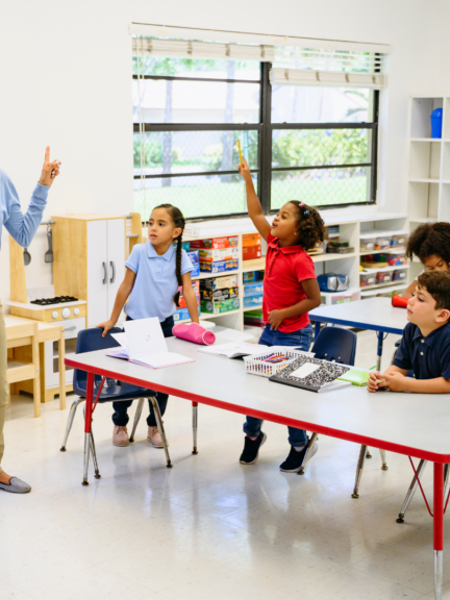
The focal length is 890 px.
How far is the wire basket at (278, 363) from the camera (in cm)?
373.6
